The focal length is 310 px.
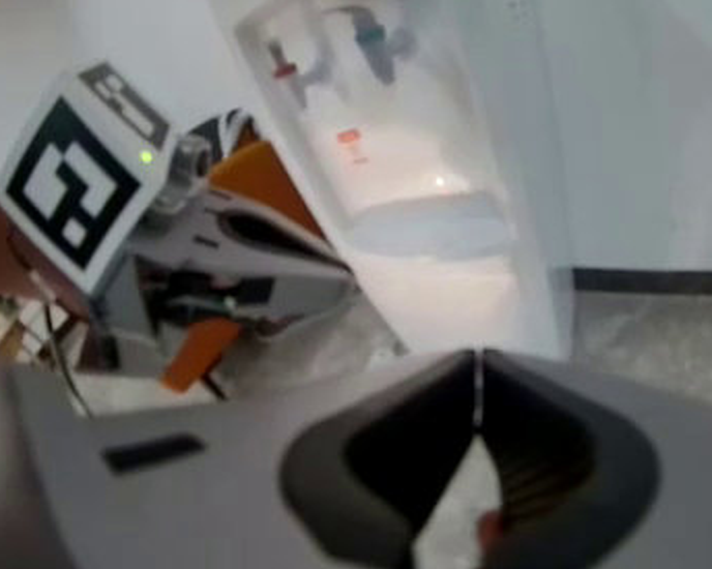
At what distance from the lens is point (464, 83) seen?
21.6 centimetres

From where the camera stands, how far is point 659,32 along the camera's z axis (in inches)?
7.23

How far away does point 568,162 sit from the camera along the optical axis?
0.42 m

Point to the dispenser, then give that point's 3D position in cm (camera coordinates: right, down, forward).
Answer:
[410, 90], at (4.1, -17.9, 25.2)

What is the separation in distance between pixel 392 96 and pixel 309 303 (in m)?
0.22

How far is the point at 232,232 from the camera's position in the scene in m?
0.19

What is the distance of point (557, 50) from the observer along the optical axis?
0.30m

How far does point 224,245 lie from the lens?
6.80 inches

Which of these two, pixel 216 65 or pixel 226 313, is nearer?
pixel 226 313

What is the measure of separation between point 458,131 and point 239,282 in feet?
0.73

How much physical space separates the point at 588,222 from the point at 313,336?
85.1 cm

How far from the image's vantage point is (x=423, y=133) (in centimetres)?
28.1

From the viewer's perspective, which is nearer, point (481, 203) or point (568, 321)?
point (481, 203)

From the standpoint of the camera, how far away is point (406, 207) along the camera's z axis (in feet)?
1.22

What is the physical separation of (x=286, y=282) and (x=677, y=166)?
581 millimetres

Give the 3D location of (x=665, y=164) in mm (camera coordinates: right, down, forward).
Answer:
(491, -172, 310)

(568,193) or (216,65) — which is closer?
(568,193)

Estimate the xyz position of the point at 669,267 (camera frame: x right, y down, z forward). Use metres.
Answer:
(0.634, 0.009, 0.439)
